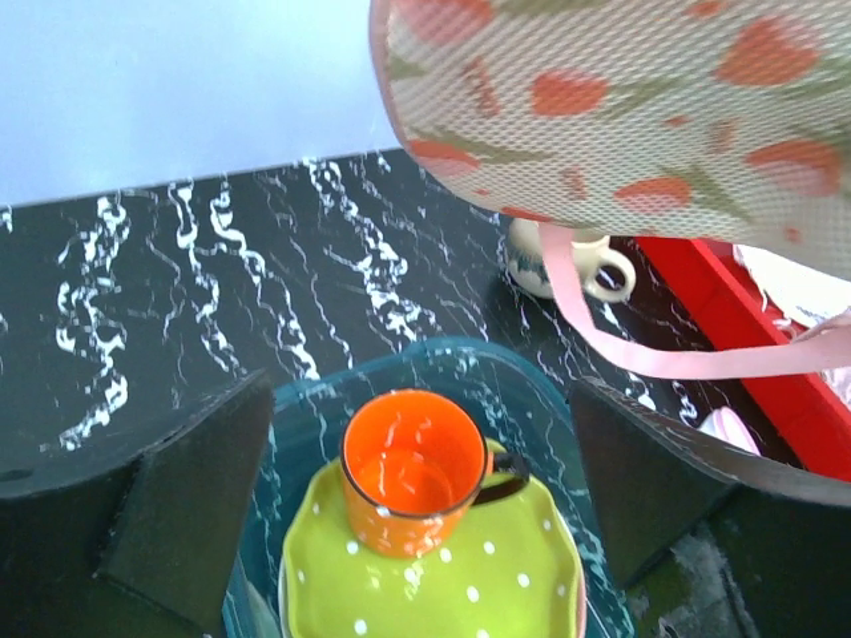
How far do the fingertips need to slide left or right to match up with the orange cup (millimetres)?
left by 6 mm
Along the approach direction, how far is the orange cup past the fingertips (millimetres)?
93 mm
